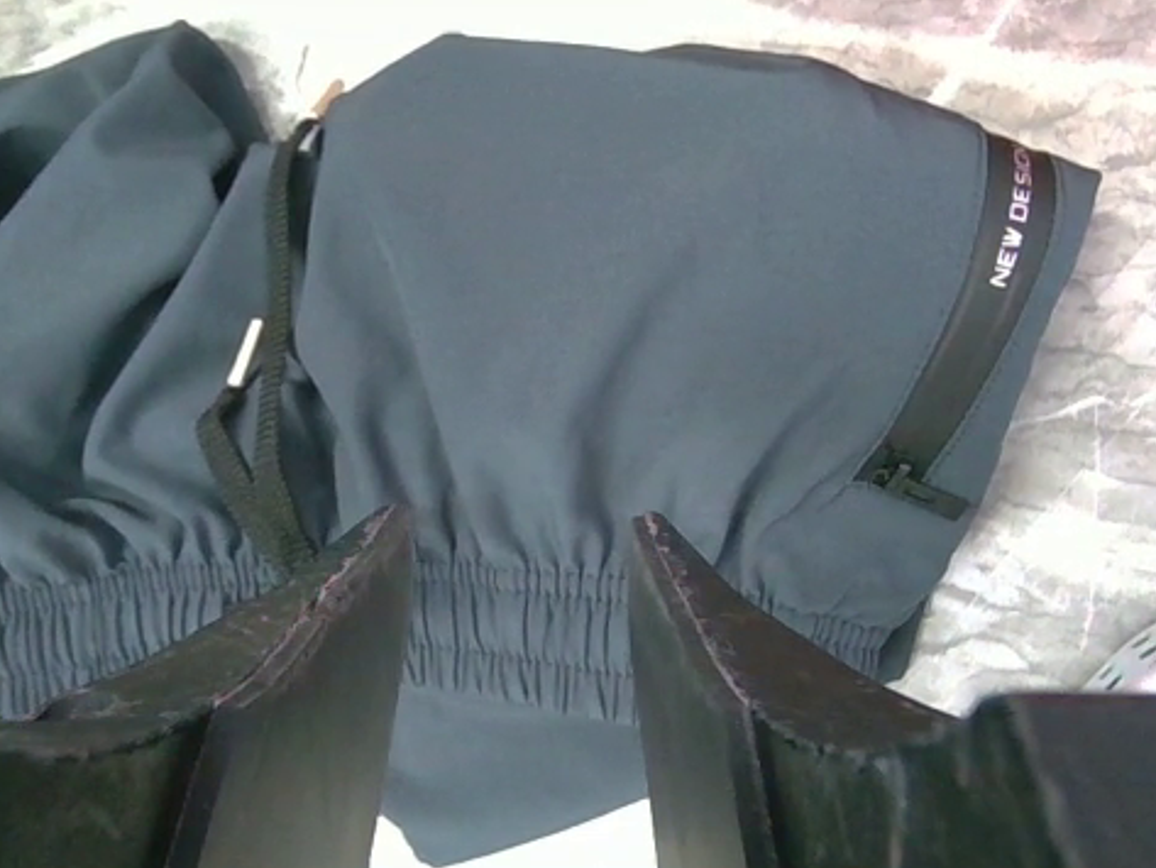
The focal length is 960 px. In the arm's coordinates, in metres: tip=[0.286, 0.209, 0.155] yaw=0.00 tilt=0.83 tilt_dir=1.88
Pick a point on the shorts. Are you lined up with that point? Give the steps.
Shorts: pixel (602, 294)
Spot straight below the gripper: (643, 455)
Gap right in the image ~ -0.009 m
Gap up in the image ~ 0.037 m
Image right, in the arm's axes = (cos(yaw), sin(yaw)) = (cos(0.00), sin(0.00)) = (1.000, 0.000)
Image up, in the arm's axes = (-sin(yaw), cos(yaw)) = (0.000, 1.000)
Move = gap right * image right + gap up * image up = -0.009 * (1.000, 0.000) + 0.037 * (0.000, 1.000) = (-0.009, 0.037) m
New position = tip + move = (0.286, 0.209) + (-0.009, 0.037) = (0.277, 0.246) m
Length of the move = sqrt((-0.009)**2 + 0.037**2) = 0.038 m
Lined up (within 0.02 m)? 0.038 >= 0.02, so no
